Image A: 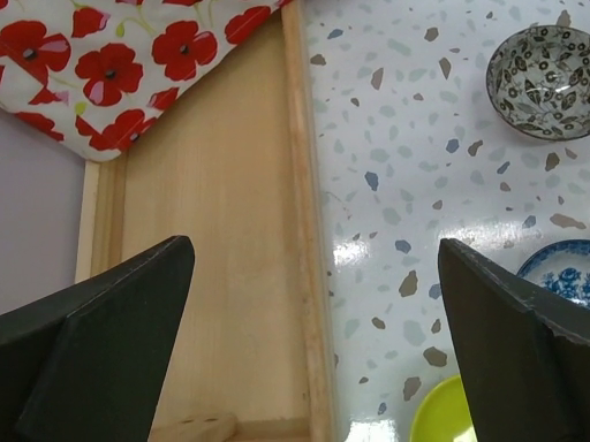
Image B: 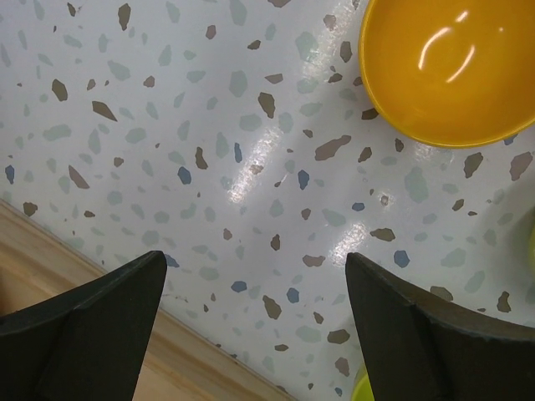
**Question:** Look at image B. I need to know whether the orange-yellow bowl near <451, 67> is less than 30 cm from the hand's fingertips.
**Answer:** yes

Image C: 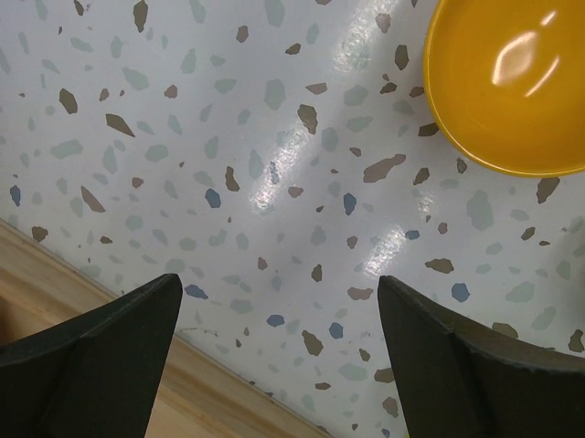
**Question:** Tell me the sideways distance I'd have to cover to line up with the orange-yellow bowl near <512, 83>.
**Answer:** right: 12.6 cm

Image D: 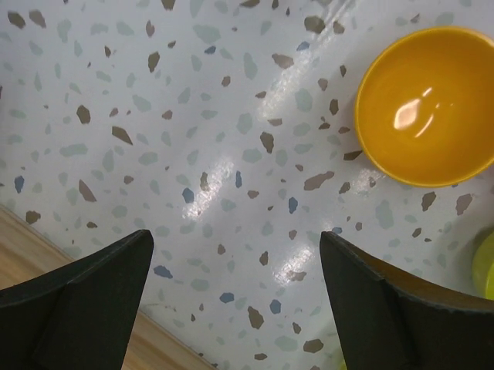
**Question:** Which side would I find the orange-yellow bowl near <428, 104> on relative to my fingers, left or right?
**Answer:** right

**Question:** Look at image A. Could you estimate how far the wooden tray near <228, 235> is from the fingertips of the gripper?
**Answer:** about 33.5 cm

